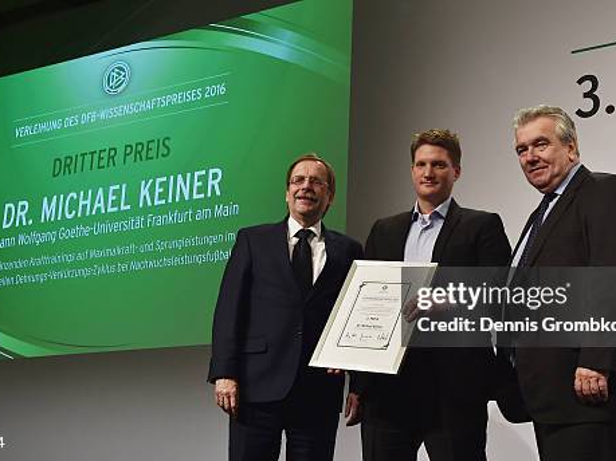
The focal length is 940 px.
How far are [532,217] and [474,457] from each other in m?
0.60

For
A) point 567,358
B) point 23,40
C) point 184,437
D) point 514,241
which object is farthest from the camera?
point 23,40

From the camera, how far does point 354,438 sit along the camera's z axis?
3620mm

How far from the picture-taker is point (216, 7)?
4.32 m

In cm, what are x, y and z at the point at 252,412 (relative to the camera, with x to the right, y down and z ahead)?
(-15, 50, 259)

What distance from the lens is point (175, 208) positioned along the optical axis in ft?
12.4

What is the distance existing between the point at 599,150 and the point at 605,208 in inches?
48.5

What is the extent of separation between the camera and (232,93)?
3765 millimetres

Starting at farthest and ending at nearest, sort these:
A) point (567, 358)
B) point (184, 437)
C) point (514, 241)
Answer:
point (184, 437)
point (514, 241)
point (567, 358)

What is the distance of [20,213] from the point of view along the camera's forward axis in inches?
167

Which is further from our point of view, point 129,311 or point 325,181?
point 129,311

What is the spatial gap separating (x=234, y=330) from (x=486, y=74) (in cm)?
153

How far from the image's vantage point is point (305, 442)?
2577 millimetres

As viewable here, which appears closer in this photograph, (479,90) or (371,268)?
(371,268)

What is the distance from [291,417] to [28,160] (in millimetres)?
2272

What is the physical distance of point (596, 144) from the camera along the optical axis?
3218mm

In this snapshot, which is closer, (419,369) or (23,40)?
(419,369)

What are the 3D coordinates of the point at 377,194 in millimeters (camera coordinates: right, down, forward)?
(276, -141, 3712)

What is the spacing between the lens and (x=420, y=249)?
2.49 metres

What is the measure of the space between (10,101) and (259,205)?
1.61 m

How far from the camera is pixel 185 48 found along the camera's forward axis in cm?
399

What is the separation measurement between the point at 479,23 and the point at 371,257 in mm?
1431

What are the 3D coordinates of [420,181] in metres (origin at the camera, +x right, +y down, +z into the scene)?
(0.30, -0.13, 2.50)
